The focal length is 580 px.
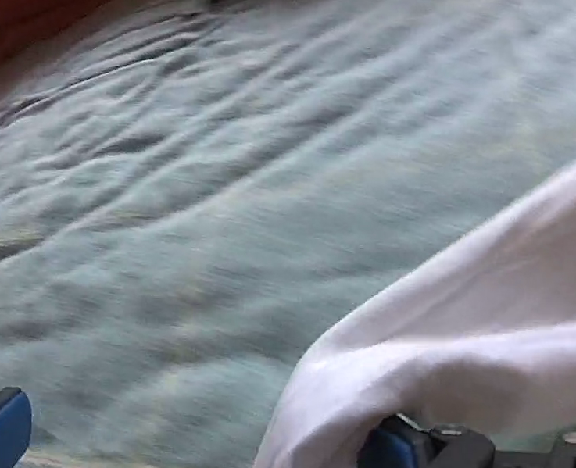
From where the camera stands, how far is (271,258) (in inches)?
10.64

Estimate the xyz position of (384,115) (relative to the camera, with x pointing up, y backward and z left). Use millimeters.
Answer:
(65, -313, -54)

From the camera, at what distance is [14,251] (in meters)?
0.37

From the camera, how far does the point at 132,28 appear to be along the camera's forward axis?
57.3 centimetres

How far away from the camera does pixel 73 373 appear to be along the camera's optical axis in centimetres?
26.7

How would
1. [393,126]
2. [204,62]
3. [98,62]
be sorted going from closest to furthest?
[393,126]
[204,62]
[98,62]

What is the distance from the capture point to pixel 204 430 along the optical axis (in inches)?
8.59

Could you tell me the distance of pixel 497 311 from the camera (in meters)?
0.14

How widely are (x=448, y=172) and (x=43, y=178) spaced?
0.31 metres

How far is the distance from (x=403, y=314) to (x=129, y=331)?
16.4cm

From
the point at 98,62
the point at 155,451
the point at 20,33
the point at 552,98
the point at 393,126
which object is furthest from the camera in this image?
the point at 20,33

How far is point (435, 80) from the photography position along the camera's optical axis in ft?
1.04

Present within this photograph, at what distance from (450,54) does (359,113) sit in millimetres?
70

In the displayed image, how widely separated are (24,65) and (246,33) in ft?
1.24

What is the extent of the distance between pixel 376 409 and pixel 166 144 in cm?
29.6

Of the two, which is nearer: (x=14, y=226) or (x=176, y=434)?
(x=176, y=434)

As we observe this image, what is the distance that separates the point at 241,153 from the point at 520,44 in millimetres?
179

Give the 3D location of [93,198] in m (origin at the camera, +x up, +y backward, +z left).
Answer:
(0.024, -0.372, 0.128)

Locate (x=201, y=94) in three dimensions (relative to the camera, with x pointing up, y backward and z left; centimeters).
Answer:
(10.1, -41.3, 6.1)

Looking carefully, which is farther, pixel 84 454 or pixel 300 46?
pixel 300 46

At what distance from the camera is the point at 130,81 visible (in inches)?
18.87

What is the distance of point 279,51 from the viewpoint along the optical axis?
1.349 feet

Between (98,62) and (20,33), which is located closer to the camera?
(98,62)
